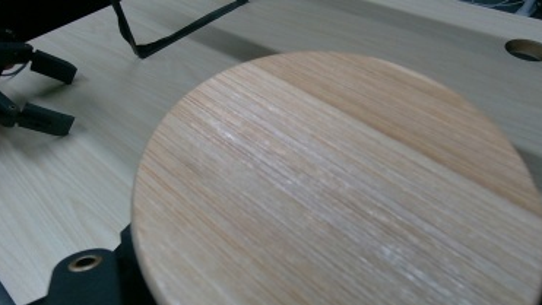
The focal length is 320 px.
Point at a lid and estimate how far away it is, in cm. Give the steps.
Pixel: (335, 205)
Opposite edges: (133, 200), (541, 200)
Span in the image = 541 - 133 = 408 px
Physical span ≈ 8.9 cm
Distance = focal length × physical span / span in the image = 320 × 8.9 / 408 = 7.0 cm
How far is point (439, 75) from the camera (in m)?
0.348
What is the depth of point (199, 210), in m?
0.068
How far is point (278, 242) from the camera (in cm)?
6.4
